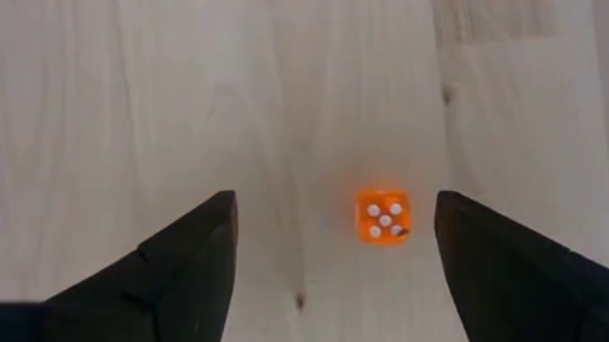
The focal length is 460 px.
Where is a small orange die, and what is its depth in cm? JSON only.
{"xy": [381, 205], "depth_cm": 13.7}
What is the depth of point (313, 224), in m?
0.14
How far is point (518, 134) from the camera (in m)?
0.15
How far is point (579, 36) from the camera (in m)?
0.15
